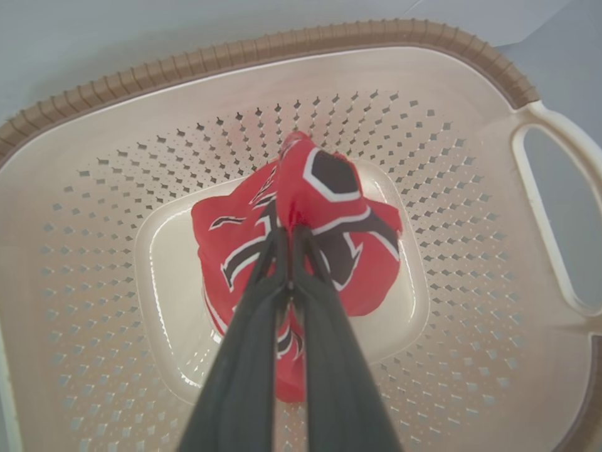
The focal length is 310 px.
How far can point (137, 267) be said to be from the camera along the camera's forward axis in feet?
0.822

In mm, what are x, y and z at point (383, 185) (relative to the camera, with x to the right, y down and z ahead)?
(81, -40, 305)

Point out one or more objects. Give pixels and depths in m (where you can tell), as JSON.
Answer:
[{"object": "basket", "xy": [84, 188], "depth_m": 0.190}, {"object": "jersey", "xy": [330, 206]}]

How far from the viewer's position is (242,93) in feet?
0.575

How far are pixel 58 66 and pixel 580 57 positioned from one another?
495mm

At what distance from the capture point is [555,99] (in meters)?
0.322

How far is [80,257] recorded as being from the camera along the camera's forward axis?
0.196m

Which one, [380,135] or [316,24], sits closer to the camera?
[316,24]

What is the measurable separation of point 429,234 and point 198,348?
0.766 ft

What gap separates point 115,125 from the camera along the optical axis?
0.551 feet

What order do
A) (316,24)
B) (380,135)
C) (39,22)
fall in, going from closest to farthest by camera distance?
1. (39,22)
2. (316,24)
3. (380,135)

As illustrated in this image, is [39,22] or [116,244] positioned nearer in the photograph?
[39,22]

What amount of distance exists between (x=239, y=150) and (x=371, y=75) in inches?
4.30

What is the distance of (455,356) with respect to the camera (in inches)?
9.60

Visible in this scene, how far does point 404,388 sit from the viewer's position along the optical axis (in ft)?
0.793

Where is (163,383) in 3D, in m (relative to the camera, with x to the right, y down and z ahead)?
(-0.107, 0.123, 0.238)

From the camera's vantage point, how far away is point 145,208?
250 mm

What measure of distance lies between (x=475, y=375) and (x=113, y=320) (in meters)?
0.258
